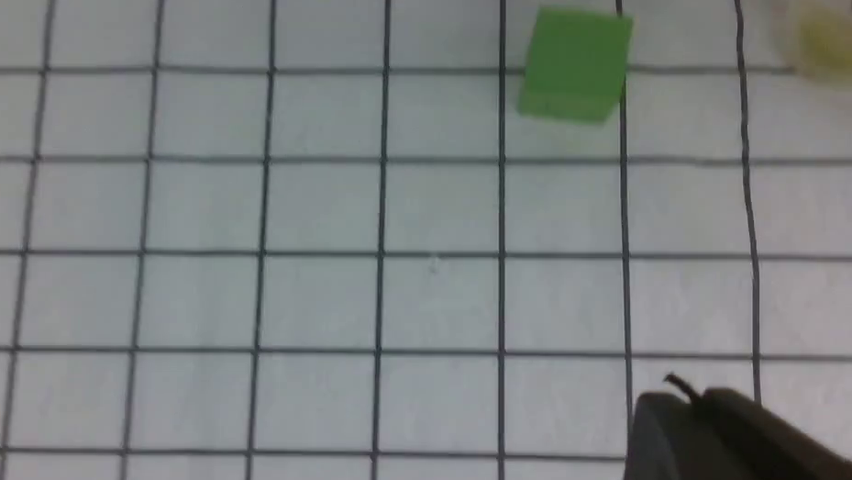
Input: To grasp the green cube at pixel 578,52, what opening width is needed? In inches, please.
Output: 1.4 inches
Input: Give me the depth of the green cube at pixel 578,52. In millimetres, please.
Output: 313 millimetres
